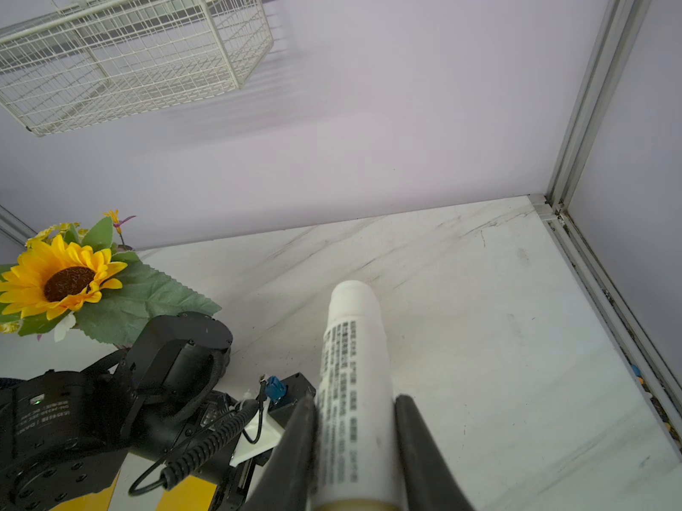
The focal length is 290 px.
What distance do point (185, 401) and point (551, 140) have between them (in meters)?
0.63

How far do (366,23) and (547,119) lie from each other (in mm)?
327

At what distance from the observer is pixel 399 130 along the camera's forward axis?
1.595ft

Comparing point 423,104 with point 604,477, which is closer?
point 604,477

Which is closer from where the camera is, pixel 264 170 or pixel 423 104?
pixel 423 104

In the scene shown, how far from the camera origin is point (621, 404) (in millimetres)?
311

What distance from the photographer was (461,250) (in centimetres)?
49.3

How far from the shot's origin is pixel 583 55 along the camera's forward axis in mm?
392

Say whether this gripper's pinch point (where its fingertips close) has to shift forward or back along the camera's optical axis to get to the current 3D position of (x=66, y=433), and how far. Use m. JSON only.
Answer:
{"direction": "forward", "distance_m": 0.113}

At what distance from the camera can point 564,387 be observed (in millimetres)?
334

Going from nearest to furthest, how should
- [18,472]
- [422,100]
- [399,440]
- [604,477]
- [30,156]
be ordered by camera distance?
[399,440]
[18,472]
[604,477]
[422,100]
[30,156]

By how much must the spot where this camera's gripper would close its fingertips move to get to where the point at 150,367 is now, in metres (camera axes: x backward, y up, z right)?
(-0.138, -0.033, -0.154)

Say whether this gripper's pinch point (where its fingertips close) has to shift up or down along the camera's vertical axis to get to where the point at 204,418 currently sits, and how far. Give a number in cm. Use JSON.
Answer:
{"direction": "down", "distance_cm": 9.1}

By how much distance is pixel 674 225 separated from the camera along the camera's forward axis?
0.32 metres

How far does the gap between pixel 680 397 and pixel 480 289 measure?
0.24m

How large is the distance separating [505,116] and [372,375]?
0.52 m

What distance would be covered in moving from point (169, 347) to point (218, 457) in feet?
0.35

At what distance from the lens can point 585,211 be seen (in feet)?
1.59

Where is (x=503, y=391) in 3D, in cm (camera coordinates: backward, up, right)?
(-34.8, -15.7, 20.1)

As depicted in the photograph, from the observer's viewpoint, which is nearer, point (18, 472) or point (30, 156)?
point (18, 472)

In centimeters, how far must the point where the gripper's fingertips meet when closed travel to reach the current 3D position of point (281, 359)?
37.6

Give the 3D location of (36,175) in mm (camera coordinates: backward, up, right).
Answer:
(-610, 153, -621)

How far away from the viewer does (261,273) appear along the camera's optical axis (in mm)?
571

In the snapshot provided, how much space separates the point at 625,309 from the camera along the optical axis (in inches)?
15.85

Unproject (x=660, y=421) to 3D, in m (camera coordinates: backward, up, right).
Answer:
(-0.295, -0.166, 0.342)

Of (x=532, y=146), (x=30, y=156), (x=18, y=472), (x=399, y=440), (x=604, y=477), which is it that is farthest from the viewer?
(x=30, y=156)
